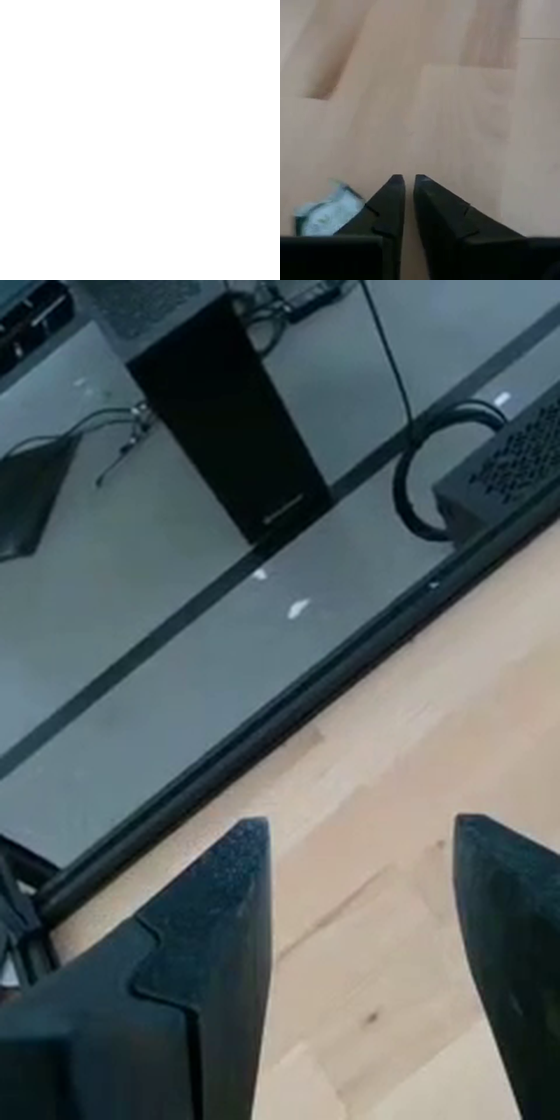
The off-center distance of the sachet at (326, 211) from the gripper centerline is 0.035 m left.
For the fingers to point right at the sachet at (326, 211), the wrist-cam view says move down.
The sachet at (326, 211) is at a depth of 0.109 m.
